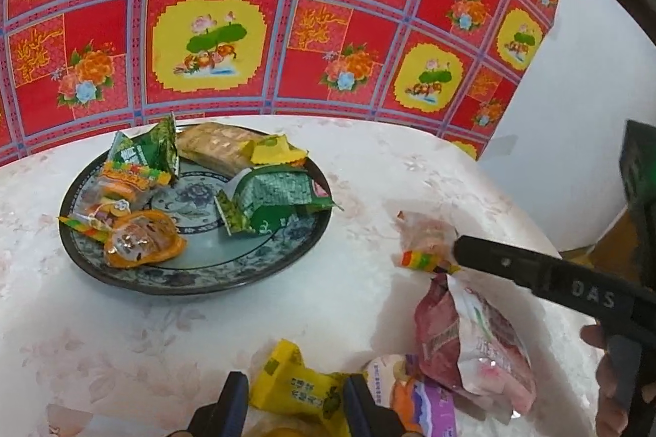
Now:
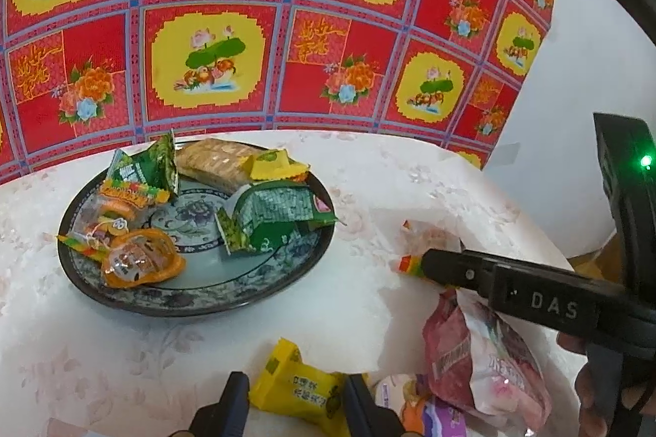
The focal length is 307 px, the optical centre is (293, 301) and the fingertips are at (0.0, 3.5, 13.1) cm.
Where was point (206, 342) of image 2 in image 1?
[206, 321]
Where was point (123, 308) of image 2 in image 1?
[126, 287]
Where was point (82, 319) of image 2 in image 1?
[84, 298]
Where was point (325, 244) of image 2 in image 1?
[322, 228]
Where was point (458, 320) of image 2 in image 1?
[448, 304]
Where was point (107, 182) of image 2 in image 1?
[108, 164]
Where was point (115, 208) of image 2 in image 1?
[117, 189]
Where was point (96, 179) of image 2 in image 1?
[96, 161]
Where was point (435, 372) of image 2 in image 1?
[425, 353]
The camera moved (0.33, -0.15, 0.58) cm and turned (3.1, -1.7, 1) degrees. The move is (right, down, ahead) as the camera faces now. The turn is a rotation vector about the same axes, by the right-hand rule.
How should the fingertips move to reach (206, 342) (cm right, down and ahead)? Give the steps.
Same point in image 1: (206, 321)
Lens distortion: small
With the camera's turn undone = (206, 321) rotated by (-3.1, 1.7, -1) degrees = (216, 339)
Shift in x = 216 - 206 = 10 px
Pixels from centre = 216 - 293 = -77 px
Depth = (focal length * move right - pixels from centre * move ahead) / shift = (307 * 0.33 - (-77) * 0.58) / 10 = (101.31 - (-44.66)) / 10 = 145.97 / 10 = 14.6 cm
Right of the camera ≈ -4.3 cm
Down from the camera ≈ 2.0 cm
From the fingertips = (right, down, depth) - fingertips = (-4.3, 2.0, 14.6) - (0.0, 3.5, 13.1) = (-4.3, -1.5, 1.5) cm
Between the fingers? no
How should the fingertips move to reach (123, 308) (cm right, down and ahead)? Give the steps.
Same point in image 1: (126, 287)
Lens distortion: large, but it mostly cancels out here
With the camera's turn undone = (126, 287) rotated by (-3.1, 1.7, -1) degrees = (138, 306)
Shift in x = 138 - 123 = 15 px
Pixels from centre = 138 - 293 = -155 px
Depth = (focal length * move right - pixels from centre * move ahead) / shift = (307 * 0.33 - (-155) * 0.58) / 15 = (101.31 - (-89.9)) / 15 = 191.21 / 15 = 12.7 cm
Right of the camera ≈ -7.9 cm
Down from the camera ≈ 0.3 cm
From the fingertips = (right, down, depth) - fingertips = (-7.9, 0.3, 12.7) - (0.0, 3.5, 13.1) = (-7.9, -3.2, -0.4) cm
Between the fingers? no
